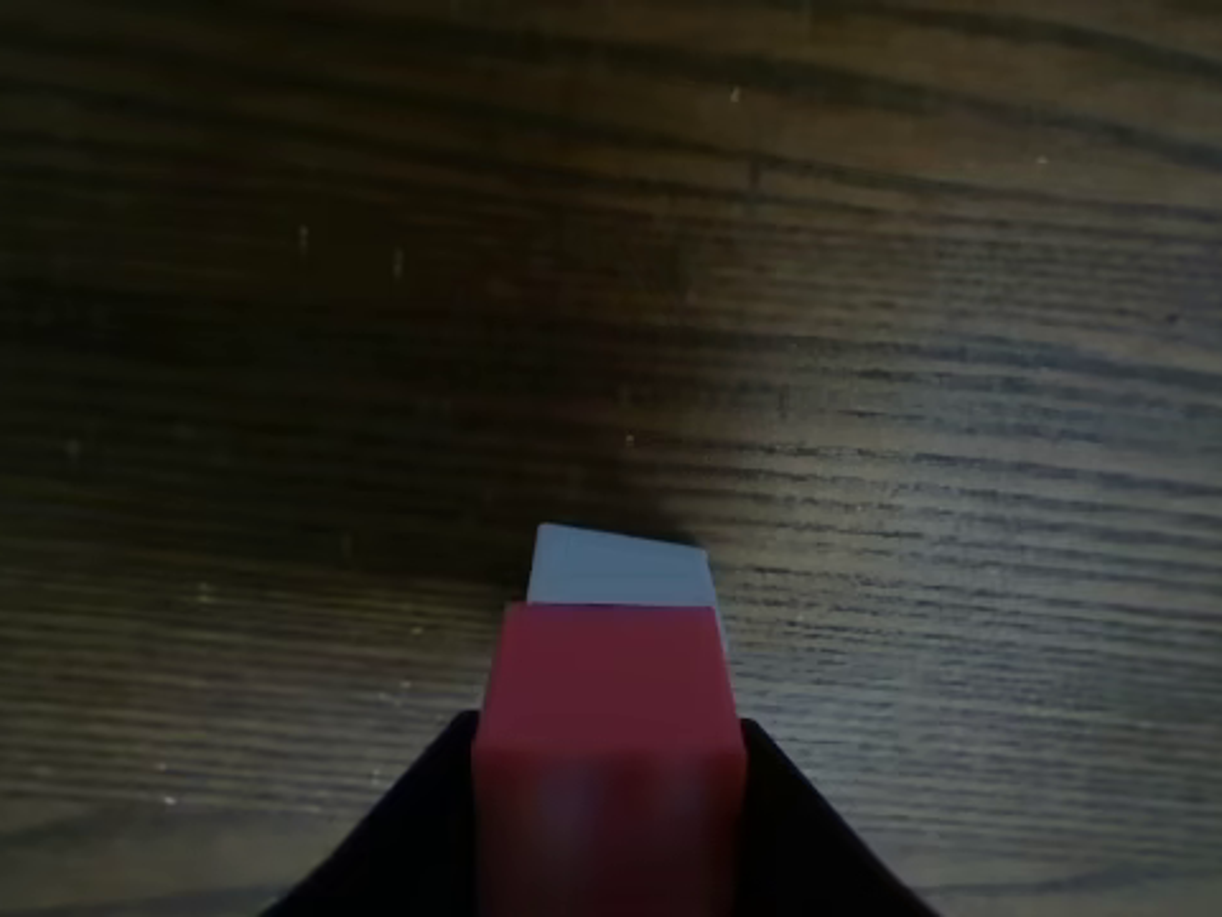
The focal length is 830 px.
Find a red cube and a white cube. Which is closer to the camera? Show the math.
Red cube: at (609, 709), depth ≈ 8.1 cm
White cube: at (619, 574), depth ≈ 11.8 cm
Comparison: 8.1 < 11.8
Answer: red cube
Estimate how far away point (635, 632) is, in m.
0.09
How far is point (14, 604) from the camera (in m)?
0.13
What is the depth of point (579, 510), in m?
0.12
